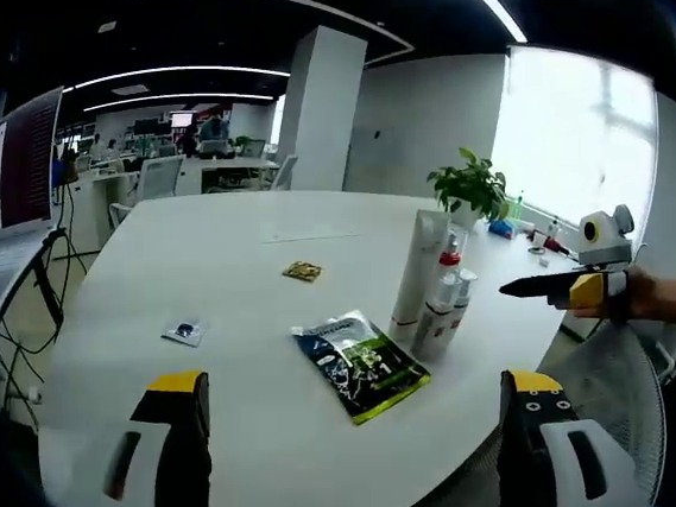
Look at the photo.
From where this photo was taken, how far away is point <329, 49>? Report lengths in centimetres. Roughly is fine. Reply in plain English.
Looking through the camera, point <329, 49> is about 234 centimetres away.
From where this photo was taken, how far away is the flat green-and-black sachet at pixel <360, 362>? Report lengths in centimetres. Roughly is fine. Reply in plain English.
Looking through the camera, the flat green-and-black sachet at pixel <360, 362> is about 29 centimetres away.
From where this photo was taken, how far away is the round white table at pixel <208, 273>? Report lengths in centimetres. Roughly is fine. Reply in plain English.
Looking through the camera, the round white table at pixel <208, 273> is about 43 centimetres away.
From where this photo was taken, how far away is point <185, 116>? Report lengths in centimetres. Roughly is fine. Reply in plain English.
Looking through the camera, point <185, 116> is about 385 centimetres away.
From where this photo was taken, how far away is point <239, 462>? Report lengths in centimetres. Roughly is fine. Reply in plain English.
Looking through the camera, point <239, 462> is about 15 centimetres away.
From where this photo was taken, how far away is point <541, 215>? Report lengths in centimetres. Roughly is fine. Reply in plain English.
Looking through the camera, point <541, 215> is about 177 centimetres away.
